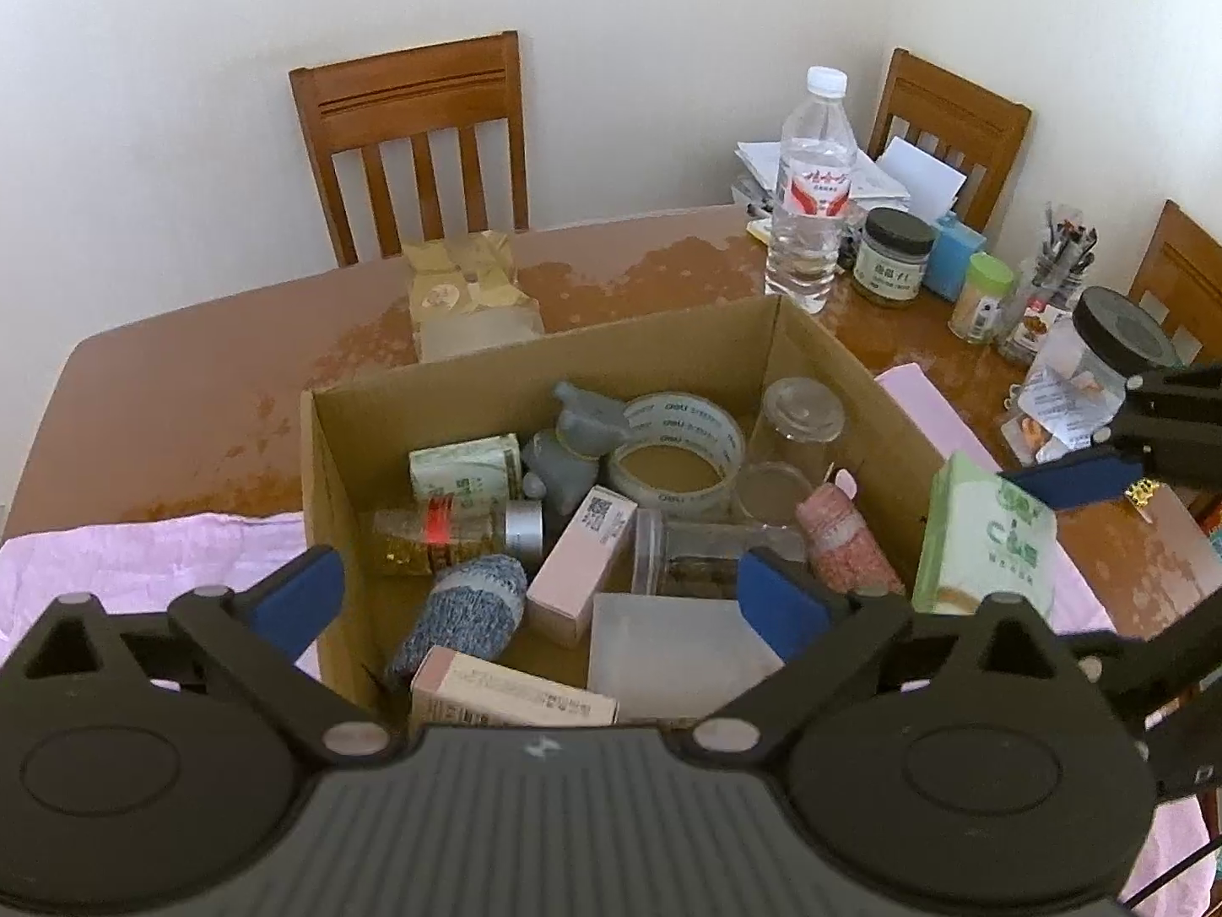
| depth at the grey sock | 0.266 m |
| depth at the beige printed box seen at (x=507, y=694) | 0.223 m |
| depth at the open cardboard box seen at (x=549, y=365) | 0.344 m |
| depth at the brown table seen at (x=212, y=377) | 0.492 m |
| depth at the pink cloth | 0.344 m |
| depth at the paper bag | 0.454 m |
| direct distance the green tissue pack seen at (x=980, y=546)–the tape roll seen at (x=676, y=449) | 0.277 m |
| the pink carton or the tape roll farther away | the tape roll |
